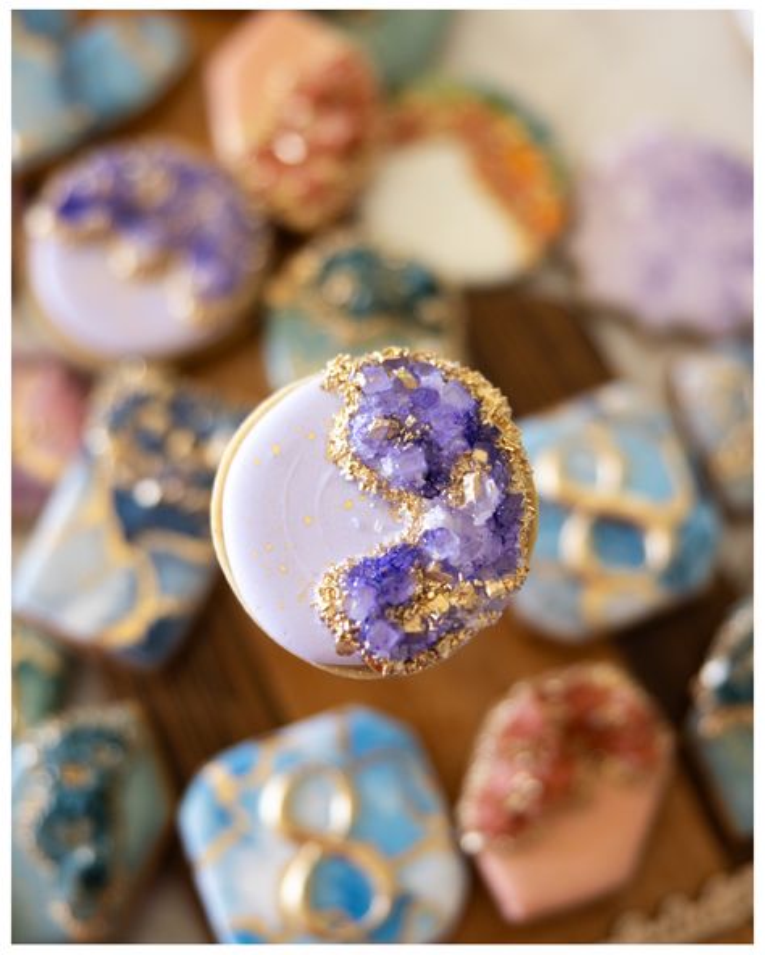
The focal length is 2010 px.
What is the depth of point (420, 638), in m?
0.38
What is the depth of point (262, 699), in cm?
50.1
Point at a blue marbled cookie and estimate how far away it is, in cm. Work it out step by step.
Pixel: (129, 523)
Edge pixels: (87, 649), (175, 381)
Apparent size = √((175 − 87)² + (649 − 381)²) = 282 px
Physical size ≈ 6.9 cm
Depth = focal length × physical size / apparent size = 2010 × 6.9 / 282 = 49.2 cm
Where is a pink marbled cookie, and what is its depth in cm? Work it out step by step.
Pixel: (565, 789)
Edge pixels: (510, 921), (614, 667)
Apparent size = √((614 − 510)² + (921 − 667)²) = 274 px
Physical size ≈ 6.6 cm
Depth = focal length × physical size / apparent size = 2010 × 6.6 / 274 = 48.4 cm
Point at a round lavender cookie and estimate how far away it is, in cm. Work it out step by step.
Pixel: (376, 513)
Edge pixels: (270, 636), (489, 384)
Apparent size = √((489 − 270)² + (636 − 384)²) = 334 px
Physical size ≈ 6.3 cm
Depth = focal length × physical size / apparent size = 2010 × 6.3 / 334 = 37.9 cm
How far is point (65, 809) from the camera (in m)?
0.47
